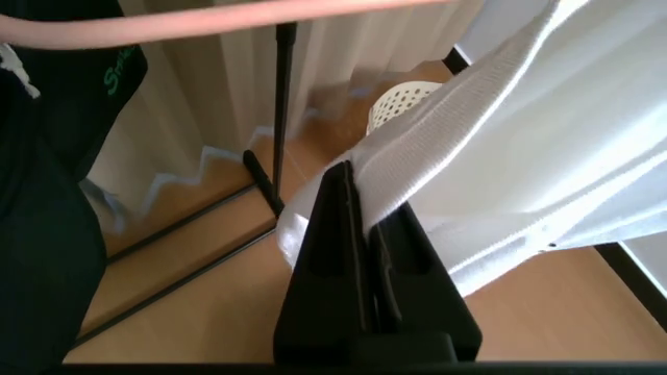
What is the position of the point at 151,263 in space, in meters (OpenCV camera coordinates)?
(-0.539, 0.228, 1.013)

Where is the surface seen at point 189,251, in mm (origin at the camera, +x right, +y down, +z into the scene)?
(-436, 198, 1040)

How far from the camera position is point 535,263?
1212 mm

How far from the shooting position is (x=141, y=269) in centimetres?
100.4

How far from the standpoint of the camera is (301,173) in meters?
1.203

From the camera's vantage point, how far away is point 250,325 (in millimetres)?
993

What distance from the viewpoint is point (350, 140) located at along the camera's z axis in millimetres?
1289

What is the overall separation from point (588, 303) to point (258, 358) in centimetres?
113.9

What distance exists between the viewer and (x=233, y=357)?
0.957 meters

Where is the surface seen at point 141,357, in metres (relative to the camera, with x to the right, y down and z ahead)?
(-0.523, 0.472, 0.924)

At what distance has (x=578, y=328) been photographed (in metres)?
1.142

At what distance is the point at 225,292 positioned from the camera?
1017 mm

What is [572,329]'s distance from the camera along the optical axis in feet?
3.732
